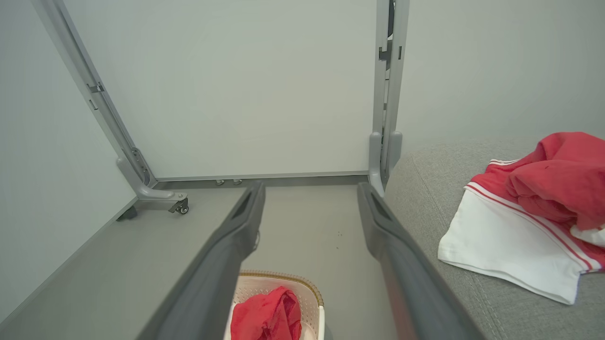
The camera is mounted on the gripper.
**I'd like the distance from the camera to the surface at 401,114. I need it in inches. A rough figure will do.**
Looks like 30 in.

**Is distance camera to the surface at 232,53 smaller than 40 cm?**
No

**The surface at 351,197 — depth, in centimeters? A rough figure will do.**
Somewhere near 88 cm.

